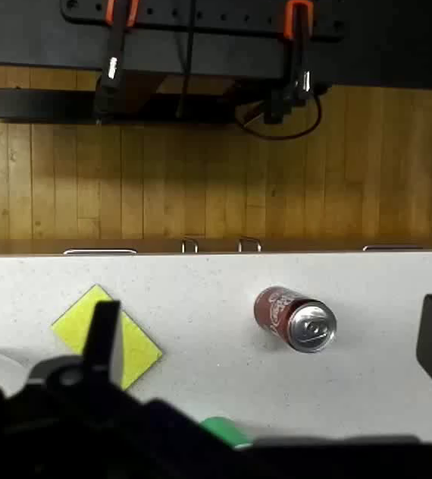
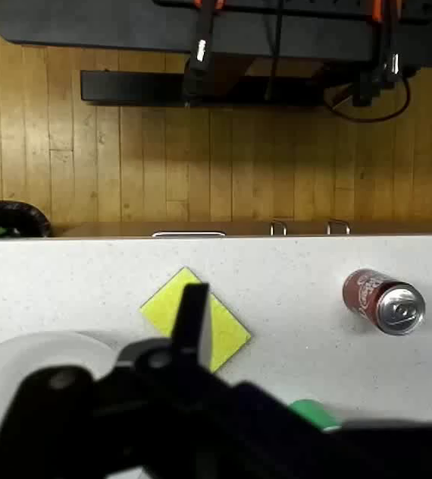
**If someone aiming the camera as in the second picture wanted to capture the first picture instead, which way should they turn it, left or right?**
right

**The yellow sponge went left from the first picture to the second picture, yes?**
no

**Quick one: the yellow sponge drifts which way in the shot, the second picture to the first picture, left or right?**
left

